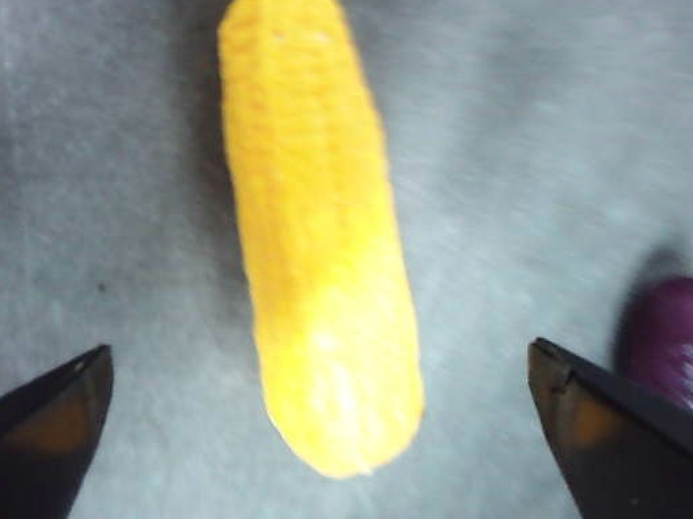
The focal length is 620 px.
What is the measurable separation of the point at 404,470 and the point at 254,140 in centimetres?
13.9

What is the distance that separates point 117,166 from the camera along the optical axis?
0.523 feet

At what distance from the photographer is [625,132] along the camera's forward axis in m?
0.241

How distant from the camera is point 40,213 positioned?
153 millimetres

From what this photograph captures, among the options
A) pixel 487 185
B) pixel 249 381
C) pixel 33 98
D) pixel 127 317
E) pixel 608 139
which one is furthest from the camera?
pixel 608 139

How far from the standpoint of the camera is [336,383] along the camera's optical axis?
0.511ft

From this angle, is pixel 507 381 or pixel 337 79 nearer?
pixel 337 79

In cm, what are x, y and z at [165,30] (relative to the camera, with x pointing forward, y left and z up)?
(15.8, 4.7, 6.0)

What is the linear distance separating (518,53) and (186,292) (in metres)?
0.135

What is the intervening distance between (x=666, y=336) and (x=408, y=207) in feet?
0.378

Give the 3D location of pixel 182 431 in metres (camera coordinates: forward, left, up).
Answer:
(0.185, 0.049, -0.051)

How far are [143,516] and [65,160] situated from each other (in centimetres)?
10.7

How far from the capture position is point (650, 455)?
0.097m

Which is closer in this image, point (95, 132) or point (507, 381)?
point (95, 132)

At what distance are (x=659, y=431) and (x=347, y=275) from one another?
0.257ft

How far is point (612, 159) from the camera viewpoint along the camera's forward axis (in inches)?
9.48

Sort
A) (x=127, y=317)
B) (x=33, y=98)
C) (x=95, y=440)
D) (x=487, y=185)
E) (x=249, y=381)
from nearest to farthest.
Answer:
1. (x=95, y=440)
2. (x=33, y=98)
3. (x=127, y=317)
4. (x=249, y=381)
5. (x=487, y=185)

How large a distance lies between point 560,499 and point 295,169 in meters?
0.202

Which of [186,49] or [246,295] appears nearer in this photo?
[186,49]

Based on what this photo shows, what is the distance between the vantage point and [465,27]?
19.8 centimetres

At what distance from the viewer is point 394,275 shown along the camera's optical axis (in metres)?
0.164

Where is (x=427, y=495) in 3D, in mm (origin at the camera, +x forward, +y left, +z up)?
(235, -30, -88)

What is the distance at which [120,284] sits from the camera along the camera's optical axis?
166 mm
